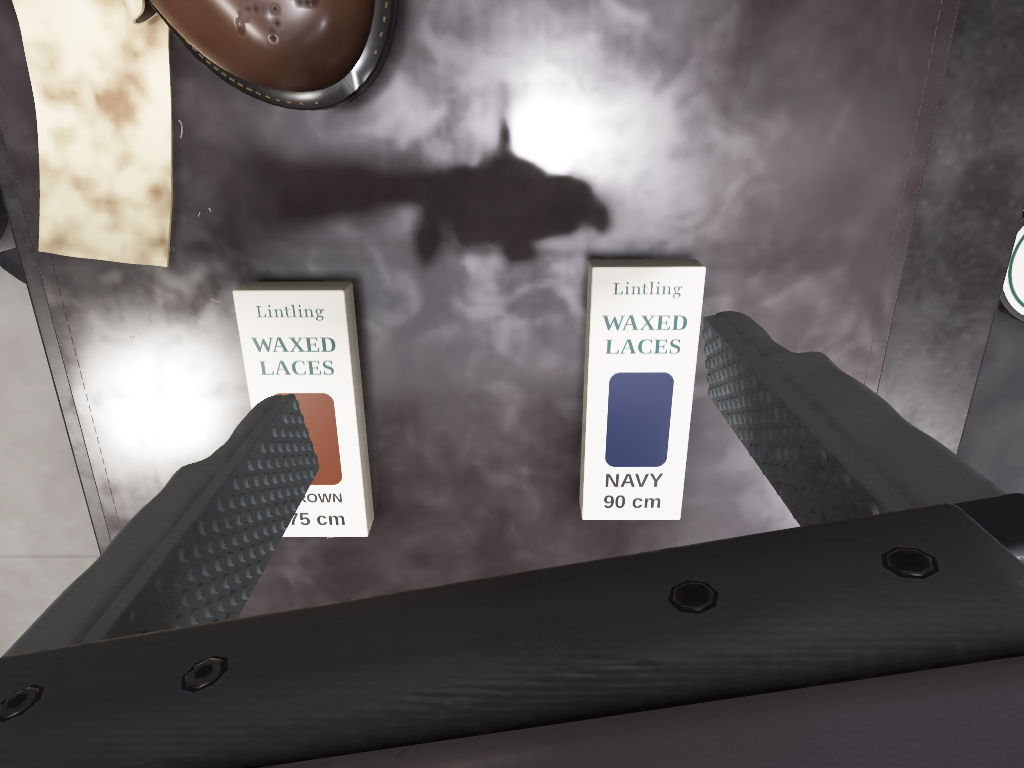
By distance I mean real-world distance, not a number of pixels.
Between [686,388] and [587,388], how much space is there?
46 millimetres

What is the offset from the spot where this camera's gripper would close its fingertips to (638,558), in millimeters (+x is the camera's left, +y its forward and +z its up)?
(-16, -112, -16)

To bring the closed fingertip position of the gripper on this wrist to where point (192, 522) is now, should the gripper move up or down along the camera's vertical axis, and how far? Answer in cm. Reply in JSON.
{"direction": "down", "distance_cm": 2.3}

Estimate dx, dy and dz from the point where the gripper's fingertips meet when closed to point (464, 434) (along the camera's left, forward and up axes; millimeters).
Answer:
(22, 161, -23)

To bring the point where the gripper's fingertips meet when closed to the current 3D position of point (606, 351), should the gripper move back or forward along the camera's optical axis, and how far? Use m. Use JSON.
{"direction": "forward", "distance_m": 0.125}

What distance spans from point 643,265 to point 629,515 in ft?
0.416

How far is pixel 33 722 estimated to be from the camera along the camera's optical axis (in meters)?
0.068

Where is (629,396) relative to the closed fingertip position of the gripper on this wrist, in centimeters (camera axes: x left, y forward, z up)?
(-5.8, 13.3, -0.3)

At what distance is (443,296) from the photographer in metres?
0.320

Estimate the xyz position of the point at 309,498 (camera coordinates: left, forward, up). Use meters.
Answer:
(0.102, 0.340, -0.058)

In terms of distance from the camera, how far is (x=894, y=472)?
0.096 metres

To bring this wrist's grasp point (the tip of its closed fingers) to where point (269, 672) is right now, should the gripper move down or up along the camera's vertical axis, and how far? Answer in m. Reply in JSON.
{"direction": "down", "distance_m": 0.026}

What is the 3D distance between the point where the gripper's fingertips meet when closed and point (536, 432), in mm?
162

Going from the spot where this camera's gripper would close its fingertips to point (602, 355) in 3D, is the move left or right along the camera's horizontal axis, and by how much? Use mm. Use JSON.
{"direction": "right", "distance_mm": 44}

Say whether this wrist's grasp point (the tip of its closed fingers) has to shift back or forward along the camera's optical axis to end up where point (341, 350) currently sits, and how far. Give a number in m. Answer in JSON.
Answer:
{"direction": "forward", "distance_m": 0.125}

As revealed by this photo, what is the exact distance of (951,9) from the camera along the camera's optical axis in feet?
0.902

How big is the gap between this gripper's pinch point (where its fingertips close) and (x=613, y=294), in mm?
132

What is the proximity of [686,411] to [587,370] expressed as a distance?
52 millimetres

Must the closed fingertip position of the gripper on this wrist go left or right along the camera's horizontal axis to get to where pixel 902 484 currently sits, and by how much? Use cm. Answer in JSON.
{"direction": "right", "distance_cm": 5.6}

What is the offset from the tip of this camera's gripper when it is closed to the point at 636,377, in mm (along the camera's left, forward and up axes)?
(-61, 130, 6)
